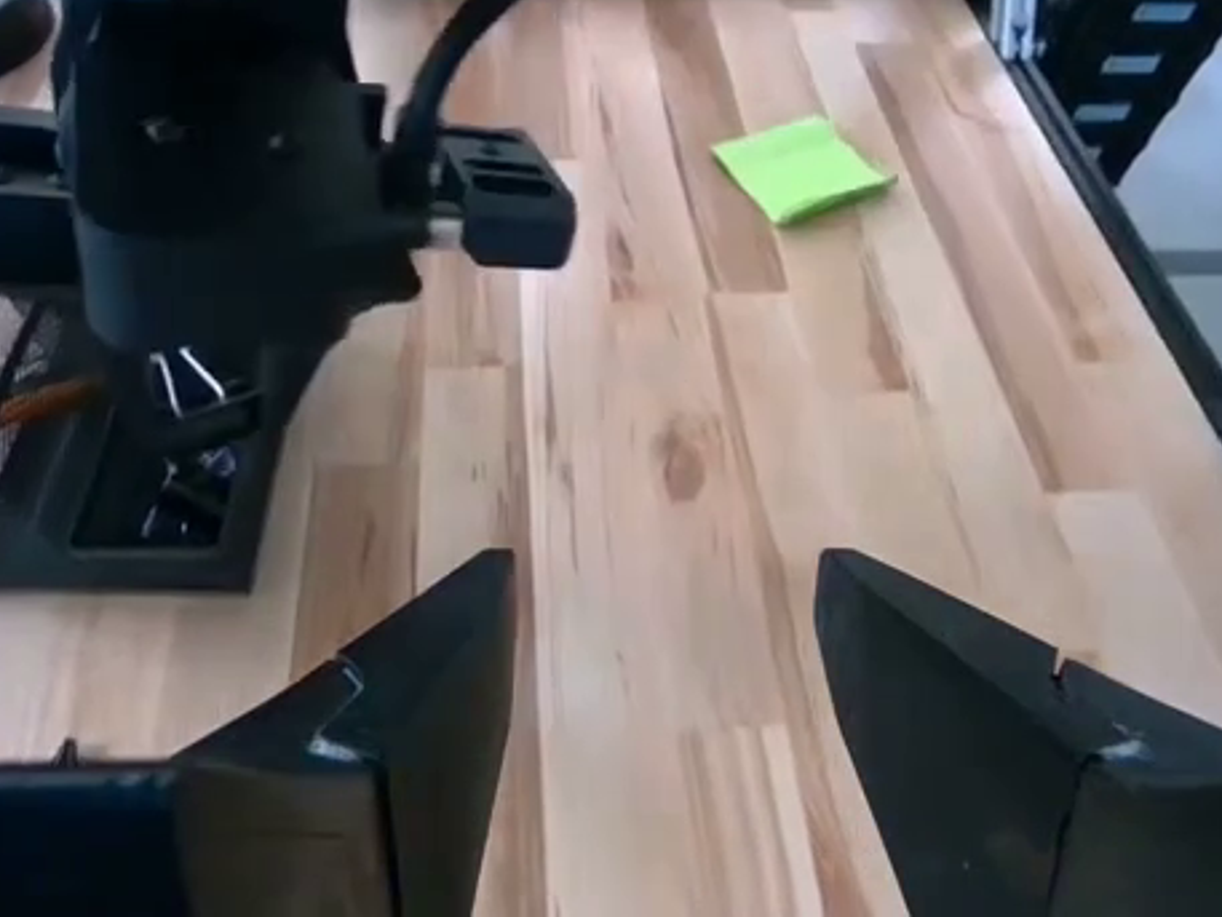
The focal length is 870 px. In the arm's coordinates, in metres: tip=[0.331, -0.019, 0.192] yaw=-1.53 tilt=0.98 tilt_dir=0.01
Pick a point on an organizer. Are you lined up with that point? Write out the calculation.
Organizer: pixel (118, 530)
Where the gripper would land, going straight down: (606, 885)
Offset right in the image ≈ -0.185 m
Offset up in the image ≈ 0.116 m
Image right, in the arm's axes = (cos(yaw), sin(yaw)) = (cos(-1.53), sin(-1.53)) = (0.041, -0.999)
Image up, in the arm's axes = (-sin(yaw), cos(yaw)) = (0.999, 0.041)
Move = offset right · image right + offset up · image up = -0.185 · (0.041, -0.999) + 0.116 · (0.999, 0.041) = (0.108, 0.190) m
New position = tip + move = (0.331, -0.019) + (0.108, 0.190) = (0.439, 0.171) m
Length of the move = √(0.108² + 0.190²) = 0.219 m
Lined up (within 0.02 m)? 0.219 ≥ 0.02, so no
